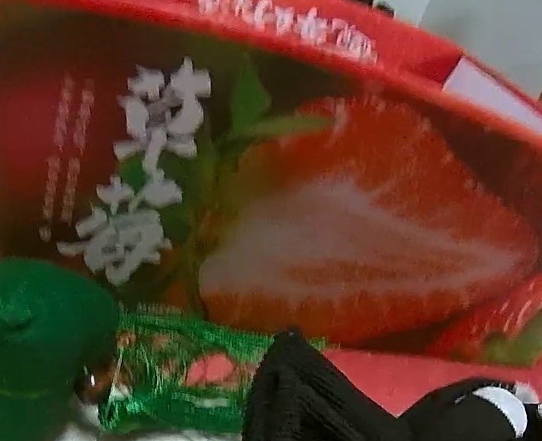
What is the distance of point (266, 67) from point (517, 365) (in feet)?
0.757

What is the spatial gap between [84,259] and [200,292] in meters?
0.049

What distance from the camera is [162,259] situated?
0.704 feet

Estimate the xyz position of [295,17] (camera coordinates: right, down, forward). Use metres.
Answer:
(0.017, -0.147, 0.392)

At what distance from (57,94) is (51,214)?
4.6cm

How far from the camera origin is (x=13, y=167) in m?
0.181

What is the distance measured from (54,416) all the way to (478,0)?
112.6cm

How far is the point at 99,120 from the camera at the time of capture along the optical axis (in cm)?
17.9

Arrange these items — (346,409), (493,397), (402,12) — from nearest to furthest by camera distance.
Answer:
1. (346,409)
2. (493,397)
3. (402,12)

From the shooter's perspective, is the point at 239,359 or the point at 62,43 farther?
the point at 239,359

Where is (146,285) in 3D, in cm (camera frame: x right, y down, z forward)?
(-4.9, 2.5, 22.0)

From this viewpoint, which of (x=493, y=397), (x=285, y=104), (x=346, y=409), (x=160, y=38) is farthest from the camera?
(x=493, y=397)

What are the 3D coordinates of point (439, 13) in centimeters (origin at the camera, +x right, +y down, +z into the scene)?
(36.8, -47.5, 117.9)

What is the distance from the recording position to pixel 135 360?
0.663ft

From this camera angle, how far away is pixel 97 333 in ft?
0.573

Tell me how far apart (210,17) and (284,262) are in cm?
10.2

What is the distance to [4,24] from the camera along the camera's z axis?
0.507ft

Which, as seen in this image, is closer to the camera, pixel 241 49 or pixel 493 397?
pixel 241 49

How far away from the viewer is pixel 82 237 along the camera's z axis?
7.96 inches

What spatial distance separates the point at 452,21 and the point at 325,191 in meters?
1.066

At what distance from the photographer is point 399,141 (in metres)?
0.206

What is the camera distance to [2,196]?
0.610 ft

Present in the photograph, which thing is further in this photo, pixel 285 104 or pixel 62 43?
pixel 285 104
